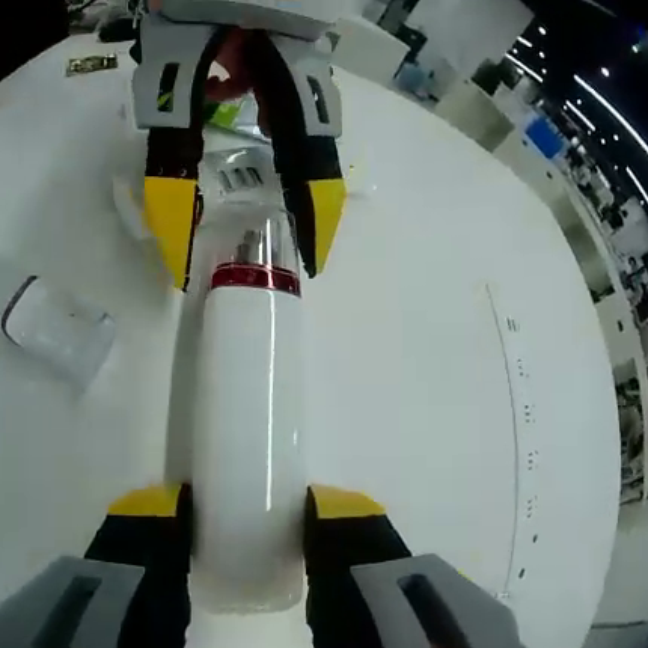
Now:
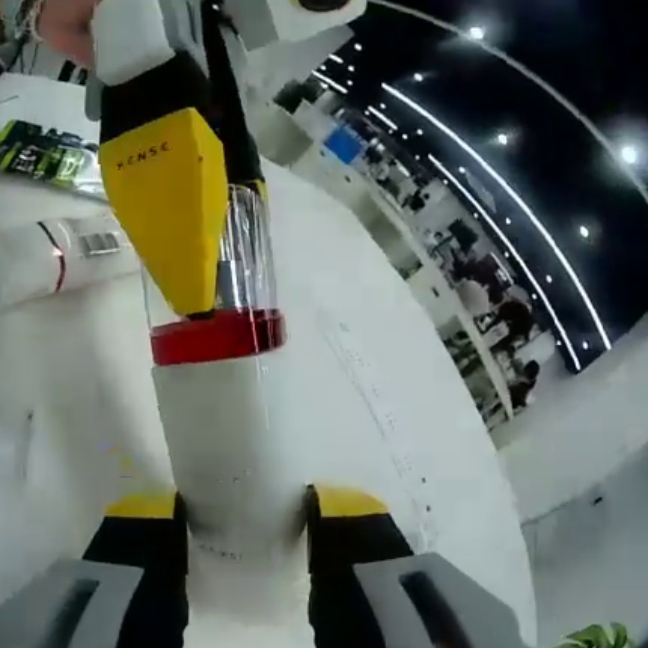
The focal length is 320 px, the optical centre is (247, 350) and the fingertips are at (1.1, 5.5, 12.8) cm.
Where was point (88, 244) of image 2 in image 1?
[228, 179]
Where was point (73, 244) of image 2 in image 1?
[214, 179]
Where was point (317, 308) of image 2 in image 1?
[492, 296]
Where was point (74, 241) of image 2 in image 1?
[215, 176]
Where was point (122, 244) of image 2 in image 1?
[265, 181]
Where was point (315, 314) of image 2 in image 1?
[486, 301]
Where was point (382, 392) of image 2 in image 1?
[534, 418]
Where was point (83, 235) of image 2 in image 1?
[222, 170]
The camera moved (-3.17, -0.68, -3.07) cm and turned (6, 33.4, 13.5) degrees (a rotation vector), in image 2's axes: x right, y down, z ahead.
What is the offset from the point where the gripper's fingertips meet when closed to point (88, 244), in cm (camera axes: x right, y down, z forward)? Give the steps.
Match in image 1: (228, 179)
Lens distortion: too large to triangulate
Depth ≈ 15.5 cm
Right of the camera ≈ -8.8 cm
Down from the camera ≈ -5.9 cm
Offset = (right, down, depth) - fingertips = (-8.8, -5.9, 15.5) - (1.1, 5.5, 12.8) = (-9.9, -11.4, 2.7) cm
Between the fingers? no
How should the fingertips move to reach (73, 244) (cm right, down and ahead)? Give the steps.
Match in image 1: (214, 179)
Lens distortion: too large to triangulate
Depth ≈ 14.8 cm
Right of the camera ≈ -9.4 cm
Down from the camera ≈ -5.7 cm
Offset = (right, down, depth) - fingertips = (-9.4, -5.7, 14.8) - (1.1, 5.5, 12.8) = (-10.5, -11.2, 2.0) cm
Between the fingers? no
